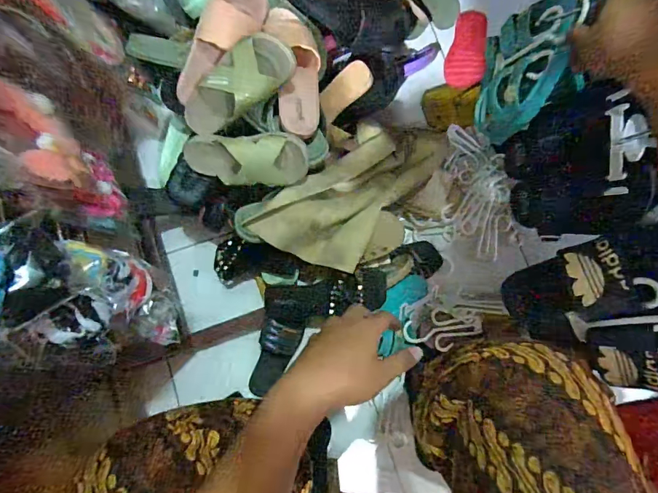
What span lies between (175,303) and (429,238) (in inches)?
22.59

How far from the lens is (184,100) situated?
70.8 cm

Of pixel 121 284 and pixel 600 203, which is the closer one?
pixel 600 203

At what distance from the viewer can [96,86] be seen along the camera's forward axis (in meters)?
0.72

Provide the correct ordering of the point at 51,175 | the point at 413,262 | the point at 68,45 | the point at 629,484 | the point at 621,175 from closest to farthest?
the point at 629,484 < the point at 621,175 < the point at 51,175 < the point at 68,45 < the point at 413,262

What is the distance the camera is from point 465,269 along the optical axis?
893 mm

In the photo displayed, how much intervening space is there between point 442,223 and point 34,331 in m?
0.73

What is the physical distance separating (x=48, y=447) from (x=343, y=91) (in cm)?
67.2

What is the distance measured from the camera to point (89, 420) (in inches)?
19.67

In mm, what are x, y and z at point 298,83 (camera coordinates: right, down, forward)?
(-50, -266, 671)

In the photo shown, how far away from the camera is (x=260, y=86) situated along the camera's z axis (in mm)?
615

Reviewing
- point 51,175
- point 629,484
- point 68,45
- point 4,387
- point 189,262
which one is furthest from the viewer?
point 189,262

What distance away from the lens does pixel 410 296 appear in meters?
0.81

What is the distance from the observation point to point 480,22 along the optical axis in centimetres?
89.7

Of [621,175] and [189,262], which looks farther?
[189,262]

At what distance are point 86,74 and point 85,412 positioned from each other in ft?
1.77

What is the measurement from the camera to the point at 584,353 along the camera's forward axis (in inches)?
20.15

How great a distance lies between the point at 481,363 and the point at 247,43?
52.2 cm

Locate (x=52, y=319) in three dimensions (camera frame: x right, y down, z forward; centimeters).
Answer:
(-28.6, 7.6, 42.7)

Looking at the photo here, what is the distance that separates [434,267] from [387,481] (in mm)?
448

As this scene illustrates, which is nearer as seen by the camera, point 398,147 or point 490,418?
point 490,418

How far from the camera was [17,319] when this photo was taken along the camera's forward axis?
391 millimetres

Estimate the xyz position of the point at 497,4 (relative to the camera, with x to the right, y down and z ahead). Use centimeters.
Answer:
(42.0, -60.3, 102.9)
